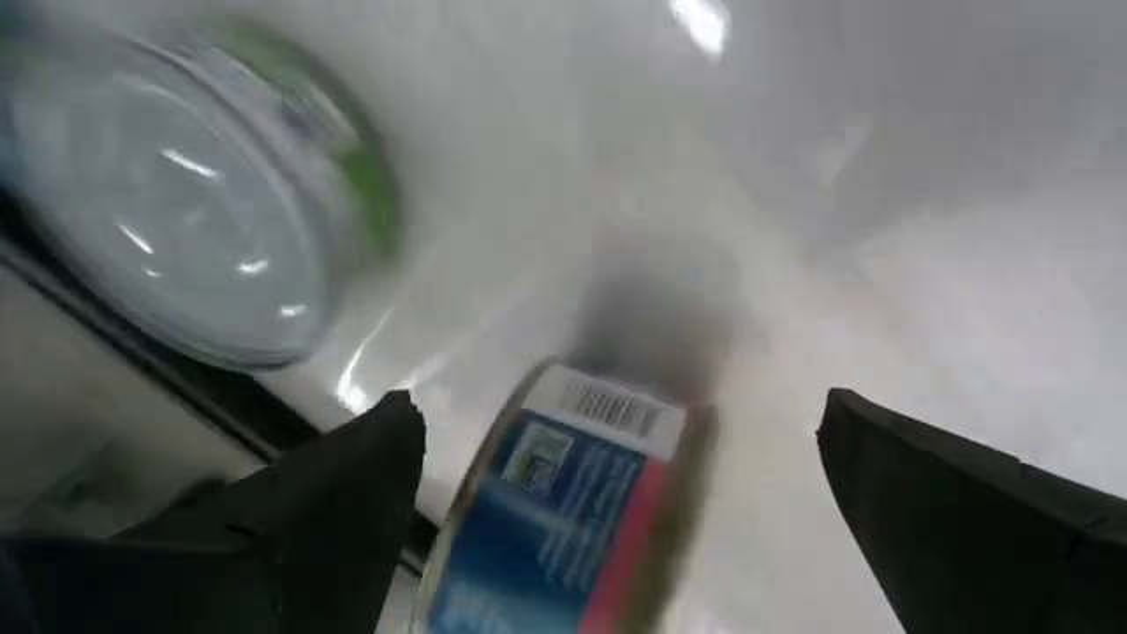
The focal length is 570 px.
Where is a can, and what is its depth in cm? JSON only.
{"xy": [560, 538], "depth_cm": 10.7}
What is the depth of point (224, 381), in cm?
21.5
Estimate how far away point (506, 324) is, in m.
0.17
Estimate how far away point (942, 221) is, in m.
0.12
